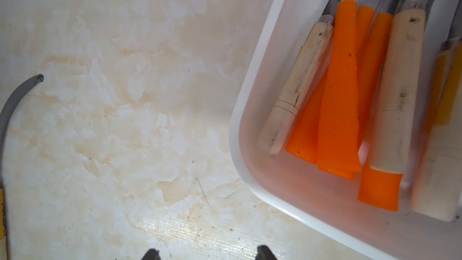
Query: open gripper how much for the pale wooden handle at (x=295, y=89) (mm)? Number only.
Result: 21
